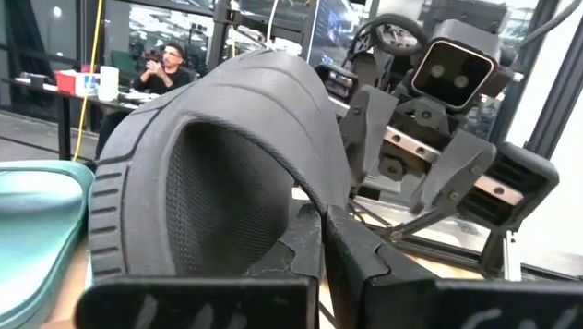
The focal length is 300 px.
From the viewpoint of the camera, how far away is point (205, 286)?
0.034 m

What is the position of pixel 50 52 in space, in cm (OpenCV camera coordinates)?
(-290.7, -135.0, 359.9)

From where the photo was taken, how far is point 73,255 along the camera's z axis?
0.746ft

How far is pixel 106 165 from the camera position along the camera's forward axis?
92mm

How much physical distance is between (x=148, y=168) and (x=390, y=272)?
73mm

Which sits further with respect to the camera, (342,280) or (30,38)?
(30,38)

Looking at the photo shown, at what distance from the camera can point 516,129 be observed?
2948mm

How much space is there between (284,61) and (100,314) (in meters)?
0.119

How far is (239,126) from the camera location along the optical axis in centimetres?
9.3

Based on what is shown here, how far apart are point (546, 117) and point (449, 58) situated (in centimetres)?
51.5

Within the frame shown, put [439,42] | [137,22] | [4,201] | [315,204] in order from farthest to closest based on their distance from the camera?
[137,22], [4,201], [439,42], [315,204]

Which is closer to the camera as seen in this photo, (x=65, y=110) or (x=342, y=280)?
(x=342, y=280)

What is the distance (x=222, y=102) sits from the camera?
10.1cm

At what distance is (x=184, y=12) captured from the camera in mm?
3353

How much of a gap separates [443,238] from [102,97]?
2.284 metres

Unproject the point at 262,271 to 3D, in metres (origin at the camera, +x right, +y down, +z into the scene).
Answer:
(-0.006, 0.022, 0.061)

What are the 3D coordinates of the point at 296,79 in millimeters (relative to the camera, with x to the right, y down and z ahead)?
(2, -36, 129)

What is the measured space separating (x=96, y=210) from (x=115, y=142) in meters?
0.023

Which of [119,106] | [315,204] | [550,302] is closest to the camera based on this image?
[550,302]

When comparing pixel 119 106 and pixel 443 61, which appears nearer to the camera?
pixel 443 61

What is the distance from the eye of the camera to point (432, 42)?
0.213 meters

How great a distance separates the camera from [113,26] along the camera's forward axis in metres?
3.496

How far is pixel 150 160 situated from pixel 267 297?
72mm
